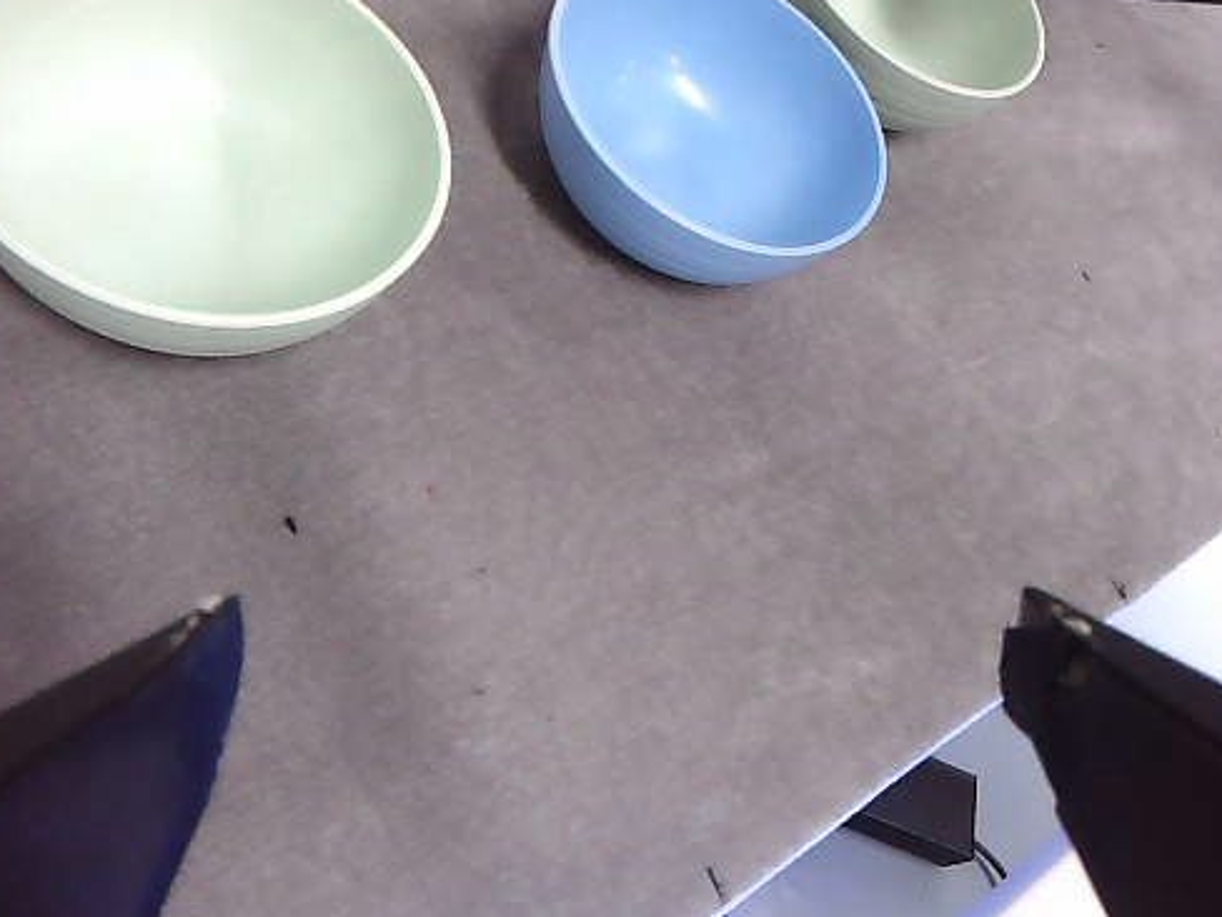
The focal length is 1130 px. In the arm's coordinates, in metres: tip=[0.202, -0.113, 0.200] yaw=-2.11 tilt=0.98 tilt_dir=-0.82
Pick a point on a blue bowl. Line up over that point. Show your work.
Blue bowl: pixel (712, 116)
Going straight down, the gripper lands at: (335, 901)
Offset right in the image ≈ 0.109 m
Offset up in the image ≈ 0.302 m
Image right, in the arm's axes = (cos(yaw), sin(yaw)) = (cos(-2.11), sin(-2.11)) = (-0.513, -0.858)
Image up, in the arm's axes = (-sin(yaw), cos(yaw)) = (0.858, -0.513)
Move = offset right · image right + offset up · image up = 0.109 · (-0.513, -0.858) + 0.302 · (0.858, -0.513) = (0.203, -0.248) m
Target = tip + move = (0.202, -0.113) + (0.203, -0.248) = (0.405, -0.361) m
Distance to move = √(0.203² + (-0.248)²) = 0.320 m
Lined up to begin with (within 0.02 m)? 0.320 ≥ 0.02, so no
